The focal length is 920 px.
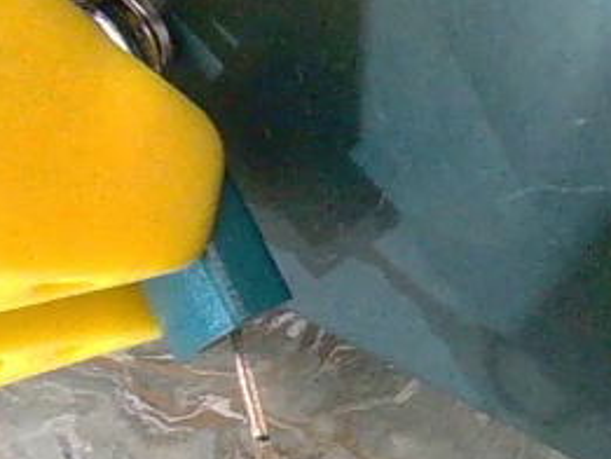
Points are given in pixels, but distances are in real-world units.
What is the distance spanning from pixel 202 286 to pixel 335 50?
28 mm

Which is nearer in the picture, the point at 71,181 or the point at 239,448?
the point at 71,181

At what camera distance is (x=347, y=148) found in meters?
0.097

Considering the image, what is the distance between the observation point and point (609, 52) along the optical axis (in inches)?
2.54

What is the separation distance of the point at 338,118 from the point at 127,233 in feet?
0.084

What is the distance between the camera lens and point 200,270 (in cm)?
9.4

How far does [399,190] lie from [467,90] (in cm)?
2.0

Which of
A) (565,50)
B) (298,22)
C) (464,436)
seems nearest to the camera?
(565,50)

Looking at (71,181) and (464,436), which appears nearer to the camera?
(71,181)

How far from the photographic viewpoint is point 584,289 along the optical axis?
0.085 meters

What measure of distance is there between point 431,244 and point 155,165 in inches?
1.23

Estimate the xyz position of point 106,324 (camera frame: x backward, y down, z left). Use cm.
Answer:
(-10.0, 1.0, 2.2)

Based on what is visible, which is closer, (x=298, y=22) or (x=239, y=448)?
(x=298, y=22)

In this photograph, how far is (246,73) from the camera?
100 mm

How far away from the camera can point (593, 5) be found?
62mm

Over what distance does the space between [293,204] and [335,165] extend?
1.5 cm

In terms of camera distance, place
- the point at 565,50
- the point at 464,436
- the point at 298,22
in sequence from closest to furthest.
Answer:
the point at 565,50
the point at 298,22
the point at 464,436

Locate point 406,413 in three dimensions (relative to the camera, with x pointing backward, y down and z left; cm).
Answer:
(-16.6, 3.3, -1.8)

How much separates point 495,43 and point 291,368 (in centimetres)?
11.8

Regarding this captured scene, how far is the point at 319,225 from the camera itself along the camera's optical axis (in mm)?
113

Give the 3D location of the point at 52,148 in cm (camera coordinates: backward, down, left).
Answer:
(-7.5, -0.7, 2.1)

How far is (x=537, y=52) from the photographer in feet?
0.226

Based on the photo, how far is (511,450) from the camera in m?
0.155
